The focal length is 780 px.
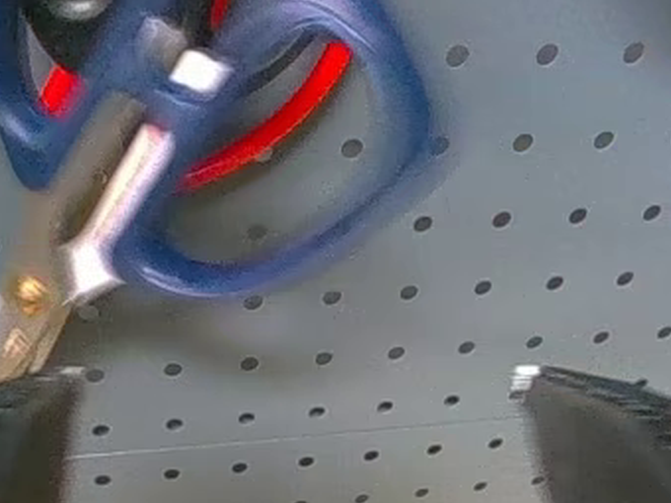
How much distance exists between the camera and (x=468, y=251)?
0.775ft

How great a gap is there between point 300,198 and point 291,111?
0.031m

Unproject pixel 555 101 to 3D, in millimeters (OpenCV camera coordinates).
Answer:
(56, -38, 215)

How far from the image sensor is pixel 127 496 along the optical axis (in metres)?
0.265

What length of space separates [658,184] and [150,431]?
0.172m

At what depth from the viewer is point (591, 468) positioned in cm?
9.1

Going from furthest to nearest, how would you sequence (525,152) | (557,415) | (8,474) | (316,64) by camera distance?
(525,152) > (316,64) > (557,415) > (8,474)

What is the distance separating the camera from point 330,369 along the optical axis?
25.1cm

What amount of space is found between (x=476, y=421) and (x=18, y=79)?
194 millimetres

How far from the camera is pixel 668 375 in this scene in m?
0.288

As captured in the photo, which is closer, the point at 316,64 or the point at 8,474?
the point at 8,474

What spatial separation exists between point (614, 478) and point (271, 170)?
0.445 ft

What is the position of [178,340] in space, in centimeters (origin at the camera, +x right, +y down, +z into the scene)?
(-4.7, 2.7, 22.9)

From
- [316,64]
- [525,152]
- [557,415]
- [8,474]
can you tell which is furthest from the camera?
[525,152]

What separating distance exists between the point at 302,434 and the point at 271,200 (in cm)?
9.6

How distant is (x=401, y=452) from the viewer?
28.3cm

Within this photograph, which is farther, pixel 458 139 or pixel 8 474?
pixel 458 139

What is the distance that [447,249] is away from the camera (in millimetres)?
234

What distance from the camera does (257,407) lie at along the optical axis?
254mm

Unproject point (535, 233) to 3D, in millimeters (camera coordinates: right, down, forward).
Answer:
(58, -5, 238)

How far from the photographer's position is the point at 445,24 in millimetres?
195

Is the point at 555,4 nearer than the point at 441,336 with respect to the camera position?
Yes

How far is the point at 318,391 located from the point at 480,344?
0.055m
